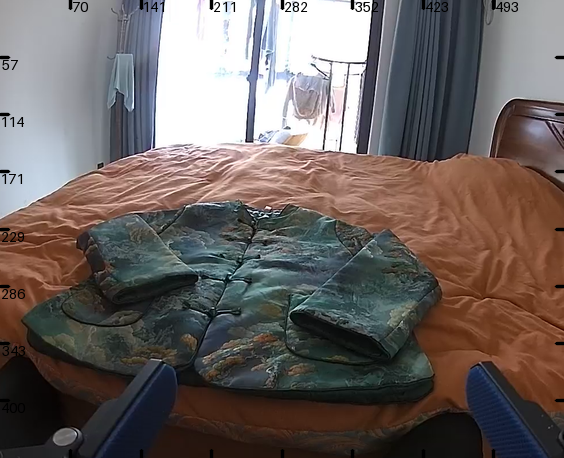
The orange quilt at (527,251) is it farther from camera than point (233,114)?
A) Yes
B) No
B
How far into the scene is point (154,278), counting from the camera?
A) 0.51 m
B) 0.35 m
A
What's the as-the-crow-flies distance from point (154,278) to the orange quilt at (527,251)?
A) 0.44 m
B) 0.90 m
B
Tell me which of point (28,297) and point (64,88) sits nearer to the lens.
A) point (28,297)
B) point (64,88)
A
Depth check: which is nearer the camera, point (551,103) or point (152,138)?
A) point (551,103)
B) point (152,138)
A
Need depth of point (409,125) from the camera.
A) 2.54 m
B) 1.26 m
A
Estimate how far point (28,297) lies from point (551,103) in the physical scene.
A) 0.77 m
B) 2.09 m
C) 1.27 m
B
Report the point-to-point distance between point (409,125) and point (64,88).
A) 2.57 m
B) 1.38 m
A
